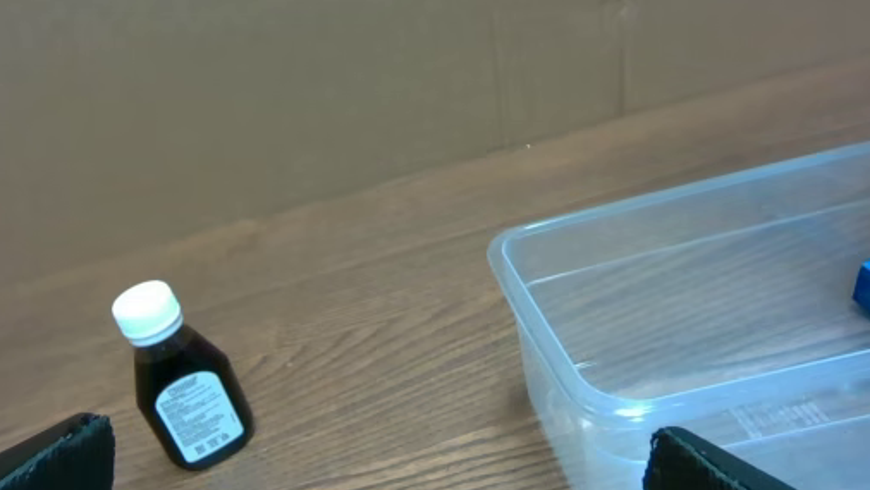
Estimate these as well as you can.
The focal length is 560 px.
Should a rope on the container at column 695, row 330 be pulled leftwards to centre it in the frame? Yes
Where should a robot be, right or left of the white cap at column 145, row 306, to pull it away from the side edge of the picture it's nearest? Right
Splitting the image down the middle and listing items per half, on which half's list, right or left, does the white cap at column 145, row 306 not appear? Right
